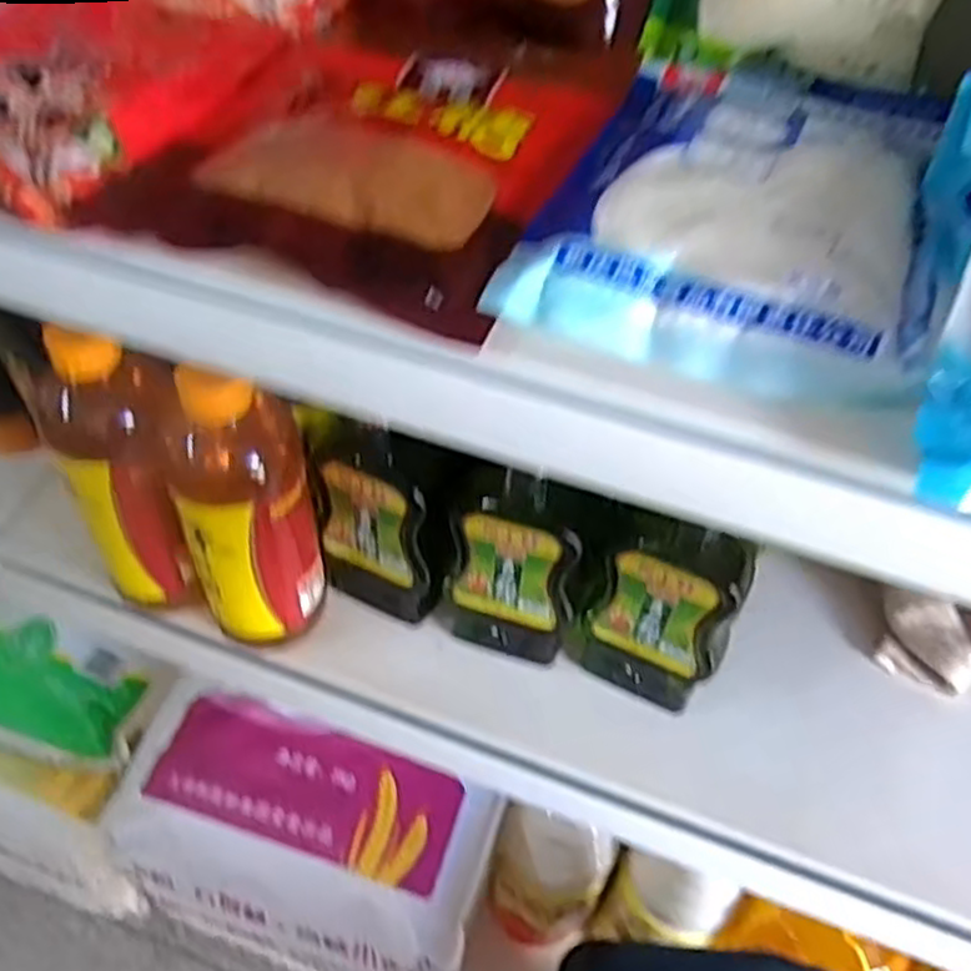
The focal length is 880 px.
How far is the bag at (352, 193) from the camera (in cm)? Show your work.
Endpoints: (76, 211), (488, 334)
Actual size ≈ 18.8 cm
Apparent size = √((488 - 76)² + (334 - 211)²) = 430 px
Depth = focal length × actual size / apparent size = 880 × 18.8 / 430 = 38.5 cm
